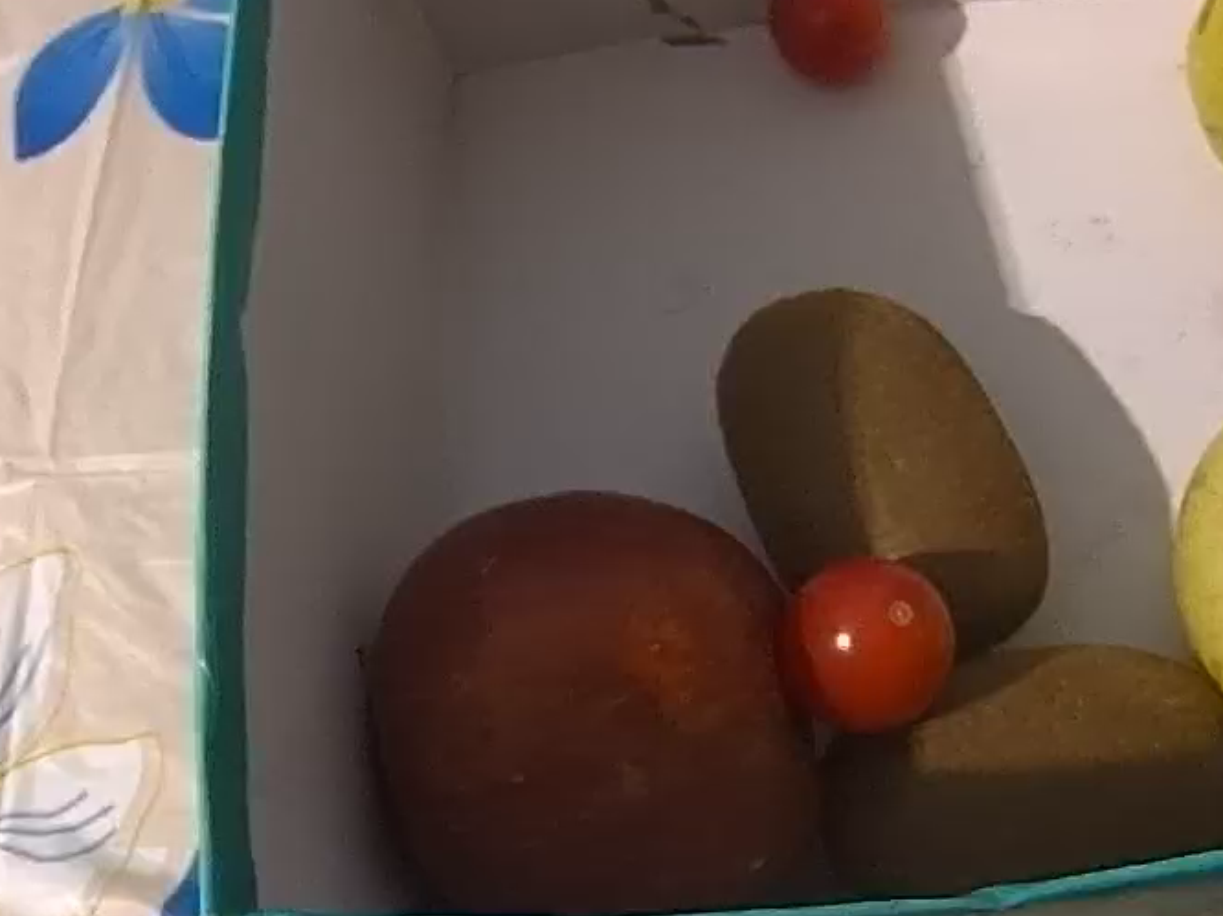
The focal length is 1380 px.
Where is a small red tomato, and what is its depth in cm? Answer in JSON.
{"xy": [869, 637], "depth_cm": 18.4}
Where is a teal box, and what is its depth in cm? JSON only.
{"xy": [522, 156], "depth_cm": 28.3}
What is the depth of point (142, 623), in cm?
26.7
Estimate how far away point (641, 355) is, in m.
0.264
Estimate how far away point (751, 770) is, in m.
0.179
